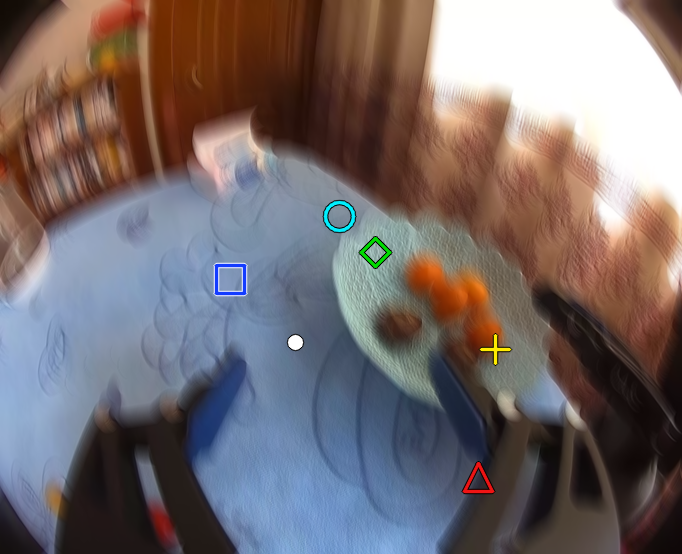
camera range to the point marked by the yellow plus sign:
21 cm
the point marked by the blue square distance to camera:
26 cm
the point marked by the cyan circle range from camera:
35 cm
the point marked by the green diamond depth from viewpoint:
27 cm
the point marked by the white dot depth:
22 cm
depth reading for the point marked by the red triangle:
14 cm
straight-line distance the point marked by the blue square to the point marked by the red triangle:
30 cm
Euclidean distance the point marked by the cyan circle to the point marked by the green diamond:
11 cm
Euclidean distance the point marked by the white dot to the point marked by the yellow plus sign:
18 cm
